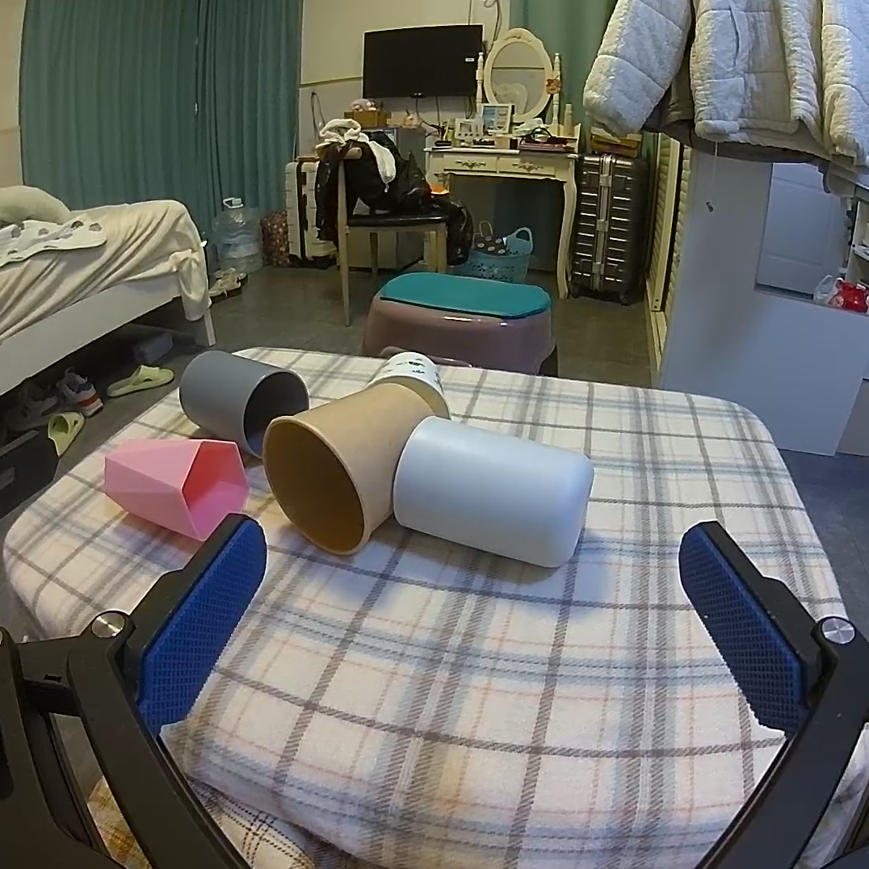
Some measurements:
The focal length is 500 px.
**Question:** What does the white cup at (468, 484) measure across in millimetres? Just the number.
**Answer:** 65

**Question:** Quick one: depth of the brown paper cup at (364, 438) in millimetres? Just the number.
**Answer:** 266

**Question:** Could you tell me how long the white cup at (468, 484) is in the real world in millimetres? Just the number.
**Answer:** 104

